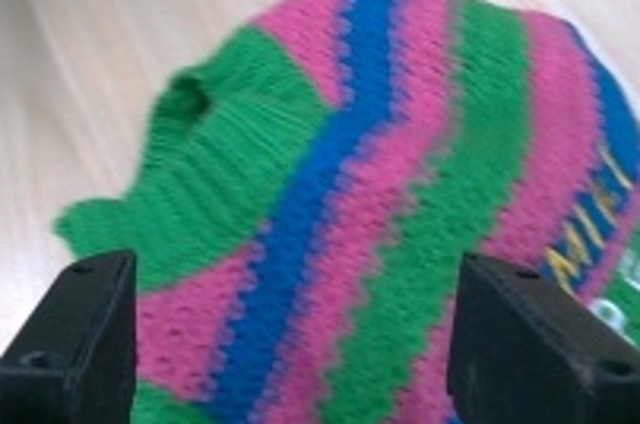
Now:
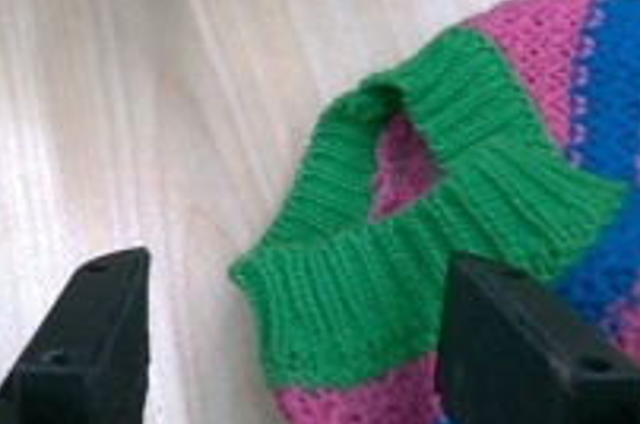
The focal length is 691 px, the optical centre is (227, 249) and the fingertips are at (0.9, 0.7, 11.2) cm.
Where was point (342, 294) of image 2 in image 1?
[138, 230]
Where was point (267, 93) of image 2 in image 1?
[117, 107]
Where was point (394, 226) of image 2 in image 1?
[170, 171]
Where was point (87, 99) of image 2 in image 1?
out of view
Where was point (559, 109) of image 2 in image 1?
[329, 77]
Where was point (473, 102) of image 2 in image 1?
[260, 82]
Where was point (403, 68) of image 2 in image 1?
[201, 63]
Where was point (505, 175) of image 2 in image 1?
[241, 117]
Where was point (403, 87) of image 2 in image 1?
[201, 77]
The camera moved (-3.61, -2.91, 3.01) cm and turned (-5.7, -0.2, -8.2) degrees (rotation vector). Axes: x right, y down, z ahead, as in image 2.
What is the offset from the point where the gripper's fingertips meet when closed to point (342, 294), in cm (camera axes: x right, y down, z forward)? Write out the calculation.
Match in image 1: (138, 230)
Lens distortion: small
Without the rotation = (138, 230) rotated by (5.7, 0.2, 8.2) degrees = (148, 149)
Shift in x = 148 - 342 = -194 px
Pixels from centre = 148 - 227 = -79 px
Depth = (focal length * move right - pixels from centre * move ahead) / shift = (691 * (-3.61) - (-79) * 3.01) / (-194) = (-2494.51 - (-237.79)) / (-194) = -2256.72 / (-194) = 11.6 cm
Right of the camera = (x - centre x) * depth / focal length = (342 - 227) * 11.6 / 691 = 1.9 cm
Down from the camera = (y - centre y) * depth / focal length = (294 - 249) * 11.6 / 691 = 0.8 cm
From the fingertips = (right, down, depth) - fingertips = (1.9, 0.8, 11.6) - (0.9, 0.7, 11.2) = (1.0, 0.1, 0.4) cm
Between the fingers? yes
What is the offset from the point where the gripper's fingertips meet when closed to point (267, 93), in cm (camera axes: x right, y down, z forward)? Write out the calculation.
Match in image 1: (117, 107)
Lens distortion: small
Without the rotation = (117, 107) rotated by (5.7, 0.2, 8.2) degrees = (143, 19)
Shift in x = 143 - 267 = -124 px
Pixels from centre = 143 - 227 = -84 px
Depth = (focal length * move right - pixels from centre * move ahead) / shift = (691 * (-3.61) - (-84) * 3.01) / (-124) = (-2494.51 - (-252.84)) / (-124) = -2241.67 / (-124) = 18.1 cm
Right of the camera = (x - centre x) * depth / focal length = (267 - 227) * 18.1 / 691 = 1.0 cm
Down from the camera = (y - centre y) * depth / focal length = (93 - 249) * 18.1 / 691 = -4.1 cm
From the fingertips = (right, down, depth) - fingertips = (1.0, -4.1, 18.1) - (0.9, 0.7, 11.2) = (0.1, -4.8, 6.9) cm
Between the fingers? no
